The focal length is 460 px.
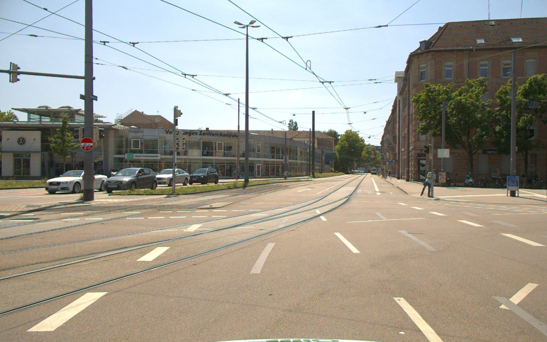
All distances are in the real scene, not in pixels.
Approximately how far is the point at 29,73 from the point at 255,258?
18.4 m

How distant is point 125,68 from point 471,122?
3727 centimetres

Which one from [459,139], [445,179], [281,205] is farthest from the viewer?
[459,139]

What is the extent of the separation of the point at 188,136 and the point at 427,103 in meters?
36.8

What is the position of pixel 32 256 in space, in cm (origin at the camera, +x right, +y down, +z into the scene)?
(-420, 145, 788)

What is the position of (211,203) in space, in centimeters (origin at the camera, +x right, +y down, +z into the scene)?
(-282, 143, 1942)

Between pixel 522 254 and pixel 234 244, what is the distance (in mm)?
5415

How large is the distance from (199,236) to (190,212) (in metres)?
5.80

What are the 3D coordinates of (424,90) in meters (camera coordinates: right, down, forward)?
(15.13, -7.61, 47.43)

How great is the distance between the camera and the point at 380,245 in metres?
9.00

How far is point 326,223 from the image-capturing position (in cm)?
1313

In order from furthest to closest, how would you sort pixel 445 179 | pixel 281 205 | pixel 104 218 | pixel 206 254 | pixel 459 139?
pixel 459 139 > pixel 445 179 > pixel 281 205 > pixel 104 218 > pixel 206 254

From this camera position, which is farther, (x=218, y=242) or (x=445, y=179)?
(x=445, y=179)

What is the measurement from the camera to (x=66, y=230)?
447 inches

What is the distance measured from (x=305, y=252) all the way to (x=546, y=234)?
6.61 metres

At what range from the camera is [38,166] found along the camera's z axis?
213ft

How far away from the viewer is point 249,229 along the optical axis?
11711 mm

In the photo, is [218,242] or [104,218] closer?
[218,242]

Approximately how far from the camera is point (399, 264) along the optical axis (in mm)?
7228

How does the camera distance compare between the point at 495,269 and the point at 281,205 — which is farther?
the point at 281,205

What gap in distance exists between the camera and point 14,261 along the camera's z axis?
7.50 meters

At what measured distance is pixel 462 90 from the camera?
152 feet

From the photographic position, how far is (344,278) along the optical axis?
626 cm
